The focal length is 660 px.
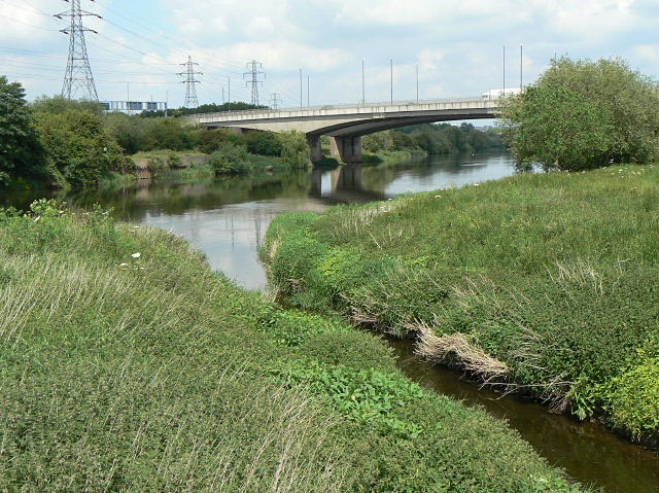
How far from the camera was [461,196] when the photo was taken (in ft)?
81.9

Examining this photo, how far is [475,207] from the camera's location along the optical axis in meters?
21.2

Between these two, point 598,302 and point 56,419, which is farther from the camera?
point 598,302

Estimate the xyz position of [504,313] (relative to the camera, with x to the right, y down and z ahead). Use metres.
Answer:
(3.22, 1.24, 12.12)

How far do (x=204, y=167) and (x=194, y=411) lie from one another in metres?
68.4

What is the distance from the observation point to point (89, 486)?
5402 mm

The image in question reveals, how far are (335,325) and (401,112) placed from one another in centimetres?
5920

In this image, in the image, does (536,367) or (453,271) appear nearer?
(536,367)

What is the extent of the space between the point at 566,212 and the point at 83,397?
614 inches

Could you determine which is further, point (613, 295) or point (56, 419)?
point (613, 295)

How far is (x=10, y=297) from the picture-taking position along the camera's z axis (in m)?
9.23

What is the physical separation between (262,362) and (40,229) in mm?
8356

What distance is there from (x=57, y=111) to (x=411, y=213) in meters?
56.3

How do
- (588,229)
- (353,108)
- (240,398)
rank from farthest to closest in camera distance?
(353,108) → (588,229) → (240,398)

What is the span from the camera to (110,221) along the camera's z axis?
1775cm

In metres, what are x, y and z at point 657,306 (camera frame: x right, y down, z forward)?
(5.40, 0.98, 10.80)

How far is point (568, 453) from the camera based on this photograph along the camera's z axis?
978 centimetres

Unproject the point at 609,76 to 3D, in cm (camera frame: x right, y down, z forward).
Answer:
(1759, -1069, 4128)

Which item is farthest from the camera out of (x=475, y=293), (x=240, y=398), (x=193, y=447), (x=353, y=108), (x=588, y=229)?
(x=353, y=108)

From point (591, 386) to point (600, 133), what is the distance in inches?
1171

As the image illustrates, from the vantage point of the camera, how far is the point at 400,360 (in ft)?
44.7

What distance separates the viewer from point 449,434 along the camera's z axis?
302 inches

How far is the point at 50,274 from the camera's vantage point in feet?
37.3
